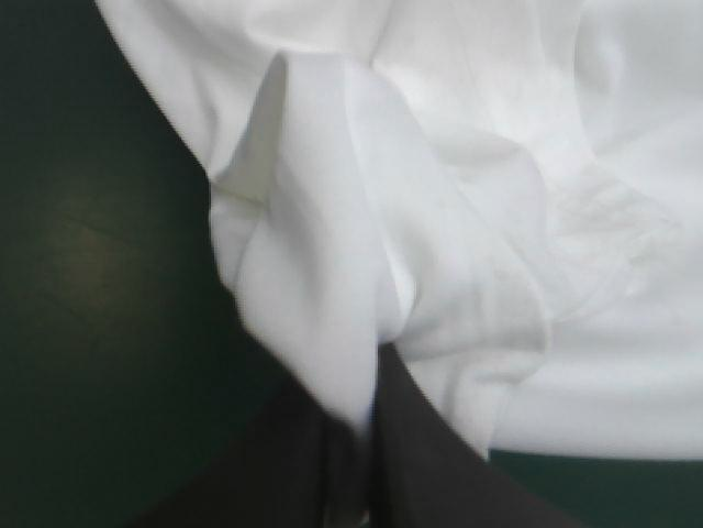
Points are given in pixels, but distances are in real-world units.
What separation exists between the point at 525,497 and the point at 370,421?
0.095 feet

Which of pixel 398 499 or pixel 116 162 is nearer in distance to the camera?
pixel 398 499

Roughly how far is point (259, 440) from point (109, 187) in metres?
0.140

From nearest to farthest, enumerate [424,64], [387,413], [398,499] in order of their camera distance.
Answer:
1. [398,499]
2. [387,413]
3. [424,64]

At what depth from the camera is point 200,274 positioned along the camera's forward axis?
19.5cm

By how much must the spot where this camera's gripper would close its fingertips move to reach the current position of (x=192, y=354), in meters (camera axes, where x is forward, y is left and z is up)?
(0.080, 0.058, -0.012)

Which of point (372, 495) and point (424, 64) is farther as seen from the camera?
point (424, 64)

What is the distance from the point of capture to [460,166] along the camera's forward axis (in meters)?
0.171

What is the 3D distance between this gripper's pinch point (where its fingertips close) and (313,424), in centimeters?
3.8

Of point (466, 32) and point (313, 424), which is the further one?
point (466, 32)

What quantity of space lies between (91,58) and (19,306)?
3.60 inches

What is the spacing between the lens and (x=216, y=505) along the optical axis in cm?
6.2

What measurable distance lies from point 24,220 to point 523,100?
17.5 cm

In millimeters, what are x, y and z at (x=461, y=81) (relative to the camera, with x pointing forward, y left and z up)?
(174, -37, 50)

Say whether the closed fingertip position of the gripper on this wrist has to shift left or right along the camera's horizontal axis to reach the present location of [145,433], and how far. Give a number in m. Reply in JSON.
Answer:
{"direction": "left", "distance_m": 0.077}

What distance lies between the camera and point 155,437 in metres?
0.205

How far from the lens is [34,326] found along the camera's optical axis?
0.198 metres

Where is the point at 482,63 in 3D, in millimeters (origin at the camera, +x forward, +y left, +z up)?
(174, -43, 55)

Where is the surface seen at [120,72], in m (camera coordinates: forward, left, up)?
(0.182, 0.075, 0.055)

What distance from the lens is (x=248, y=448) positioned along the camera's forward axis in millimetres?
76

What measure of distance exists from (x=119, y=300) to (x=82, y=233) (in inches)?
1.06

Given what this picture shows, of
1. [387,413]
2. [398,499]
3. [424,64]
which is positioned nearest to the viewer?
[398,499]

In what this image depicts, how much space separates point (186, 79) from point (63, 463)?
0.150 metres

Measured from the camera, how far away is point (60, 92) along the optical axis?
184mm

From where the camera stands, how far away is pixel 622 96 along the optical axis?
180 millimetres

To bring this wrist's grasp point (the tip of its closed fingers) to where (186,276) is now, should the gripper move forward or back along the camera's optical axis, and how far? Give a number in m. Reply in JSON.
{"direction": "forward", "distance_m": 0.076}

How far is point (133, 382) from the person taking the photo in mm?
202
